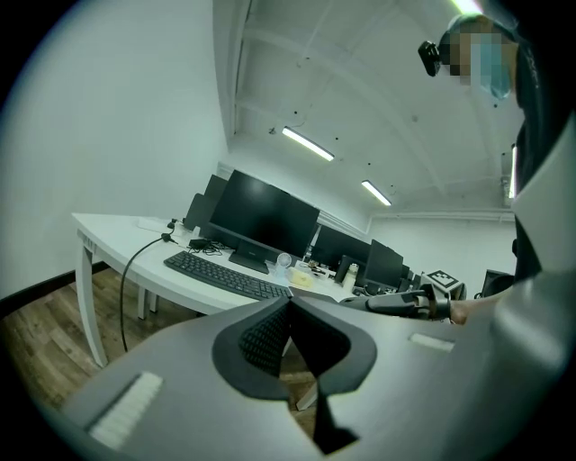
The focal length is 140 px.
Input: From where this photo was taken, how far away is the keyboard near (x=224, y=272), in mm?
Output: That's 413 mm.
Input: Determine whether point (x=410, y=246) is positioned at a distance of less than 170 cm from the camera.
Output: No.
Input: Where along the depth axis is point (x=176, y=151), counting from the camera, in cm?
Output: About 129.7 cm from the camera.
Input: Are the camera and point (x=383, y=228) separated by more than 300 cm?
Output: Yes.
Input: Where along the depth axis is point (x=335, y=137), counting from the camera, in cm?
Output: 270.9 cm.
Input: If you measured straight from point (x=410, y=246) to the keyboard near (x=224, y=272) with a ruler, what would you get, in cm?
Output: Around 482.0 cm.
